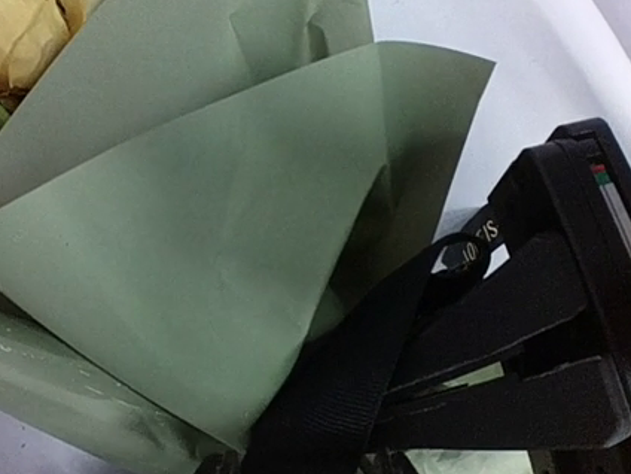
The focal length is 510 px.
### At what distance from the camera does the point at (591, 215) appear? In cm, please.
I'd say 10.5 cm.

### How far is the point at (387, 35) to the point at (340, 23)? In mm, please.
I get 106 mm.

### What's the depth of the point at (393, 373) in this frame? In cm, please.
I'd estimate 10.3 cm.

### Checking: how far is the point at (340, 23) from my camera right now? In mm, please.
177 mm or so.

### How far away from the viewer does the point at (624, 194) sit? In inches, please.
The point at (624, 194) sits about 4.3 in away.

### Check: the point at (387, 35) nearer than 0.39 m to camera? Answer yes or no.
yes

